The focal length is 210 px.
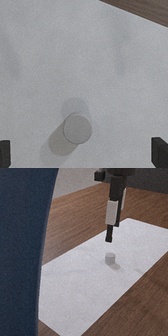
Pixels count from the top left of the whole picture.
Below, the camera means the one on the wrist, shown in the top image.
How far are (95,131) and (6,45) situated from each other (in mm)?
151

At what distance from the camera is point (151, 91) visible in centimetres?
25.3

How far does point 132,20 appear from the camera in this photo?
253 millimetres

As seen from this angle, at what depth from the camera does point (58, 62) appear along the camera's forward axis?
25.5 cm

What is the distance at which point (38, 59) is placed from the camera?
0.838 ft

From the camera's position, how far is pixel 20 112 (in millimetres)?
256

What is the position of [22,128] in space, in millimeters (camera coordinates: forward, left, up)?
(255, 75, -54)

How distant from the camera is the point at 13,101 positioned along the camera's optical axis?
25.6 cm

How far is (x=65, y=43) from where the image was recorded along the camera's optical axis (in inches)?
10.03

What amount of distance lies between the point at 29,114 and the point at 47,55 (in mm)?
75

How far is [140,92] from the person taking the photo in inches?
9.96

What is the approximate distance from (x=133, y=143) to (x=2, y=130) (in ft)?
0.528

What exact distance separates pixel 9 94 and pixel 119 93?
0.135m

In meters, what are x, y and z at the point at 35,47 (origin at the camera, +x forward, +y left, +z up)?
(0.256, 0.060, 0.044)
